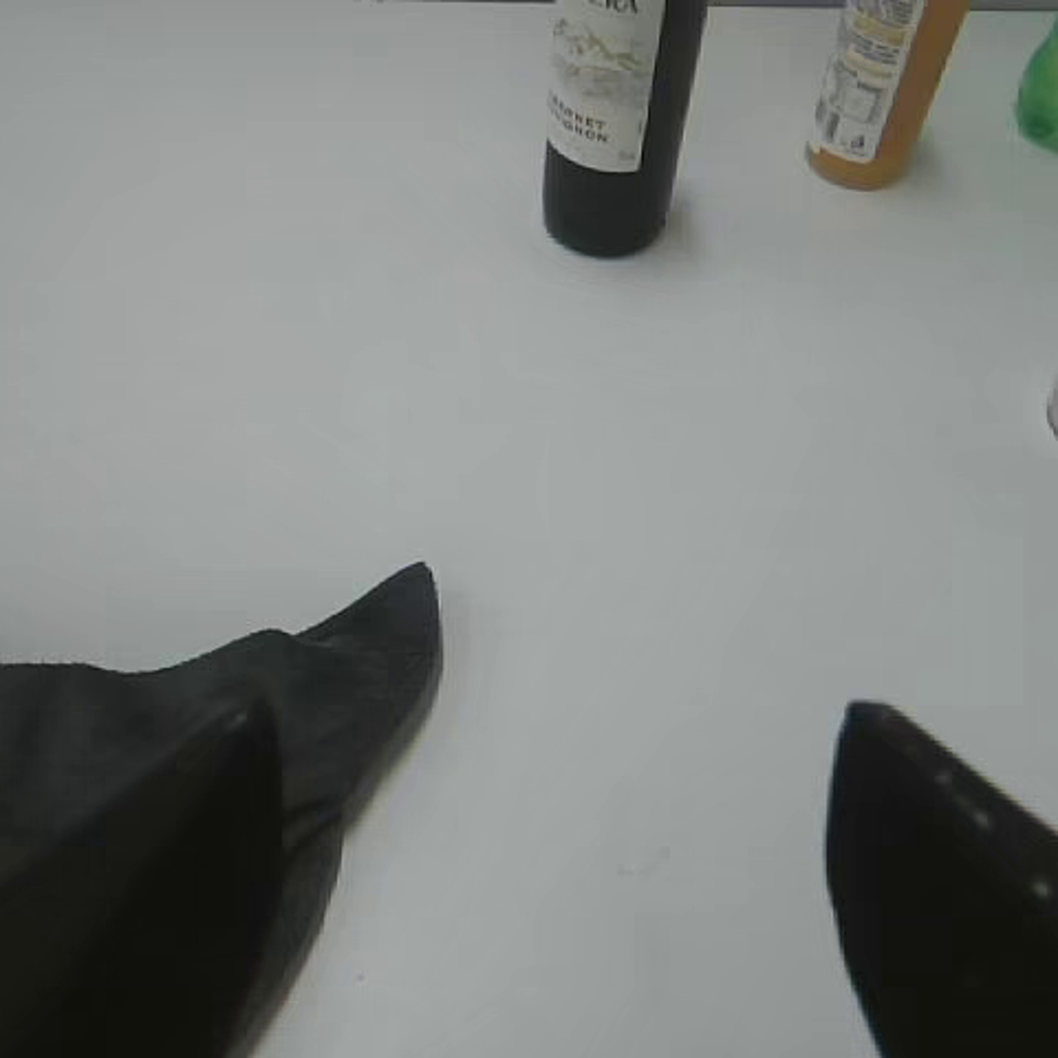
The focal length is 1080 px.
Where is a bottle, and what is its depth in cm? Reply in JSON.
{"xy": [624, 54], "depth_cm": 39.2}
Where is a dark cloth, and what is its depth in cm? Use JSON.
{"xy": [80, 860], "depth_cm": 8.5}
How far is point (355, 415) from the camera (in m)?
0.399
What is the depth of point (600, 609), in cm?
35.5
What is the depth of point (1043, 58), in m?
0.550
